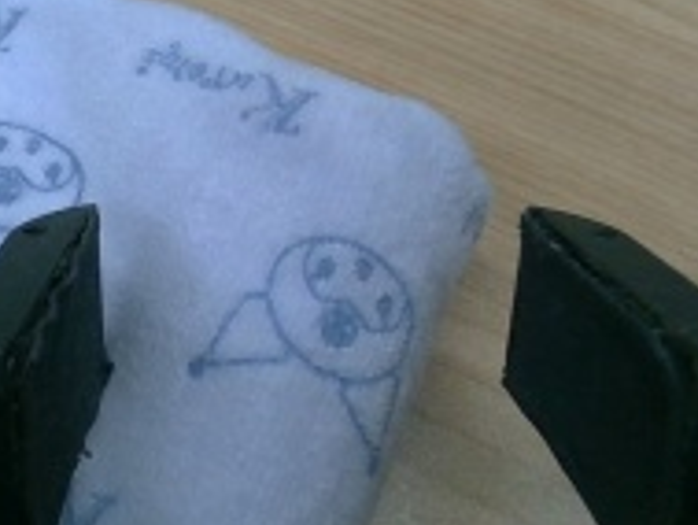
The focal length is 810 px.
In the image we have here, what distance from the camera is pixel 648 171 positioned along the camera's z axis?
0.154m

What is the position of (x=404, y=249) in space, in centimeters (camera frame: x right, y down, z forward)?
(0.7, -0.2, 10.9)

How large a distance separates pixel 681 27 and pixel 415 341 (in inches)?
4.08

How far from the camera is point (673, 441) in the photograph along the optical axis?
2.95 inches

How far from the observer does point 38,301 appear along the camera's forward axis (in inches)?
2.61

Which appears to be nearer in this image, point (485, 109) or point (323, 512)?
point (323, 512)

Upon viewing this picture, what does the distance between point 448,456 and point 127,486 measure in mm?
54

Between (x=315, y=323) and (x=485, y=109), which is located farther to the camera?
(x=485, y=109)

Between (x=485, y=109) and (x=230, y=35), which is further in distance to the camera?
(x=485, y=109)

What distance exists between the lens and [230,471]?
9.2 cm

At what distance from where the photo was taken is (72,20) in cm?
11.9

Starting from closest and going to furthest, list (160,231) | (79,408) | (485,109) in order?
1. (79,408)
2. (160,231)
3. (485,109)

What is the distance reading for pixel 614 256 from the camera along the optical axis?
0.089 metres

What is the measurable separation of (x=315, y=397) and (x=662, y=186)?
3.42 inches

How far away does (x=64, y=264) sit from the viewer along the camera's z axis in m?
0.074

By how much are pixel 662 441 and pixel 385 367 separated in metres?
0.037

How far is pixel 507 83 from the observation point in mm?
160

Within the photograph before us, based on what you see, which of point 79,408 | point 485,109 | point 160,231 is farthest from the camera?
point 485,109

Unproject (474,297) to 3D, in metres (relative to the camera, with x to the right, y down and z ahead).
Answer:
(0.020, 0.006, 0.139)

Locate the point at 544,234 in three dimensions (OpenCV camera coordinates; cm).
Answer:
(2.2, -0.3, 9.6)

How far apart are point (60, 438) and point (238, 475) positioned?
2.7 cm

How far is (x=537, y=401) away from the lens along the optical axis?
9.8cm
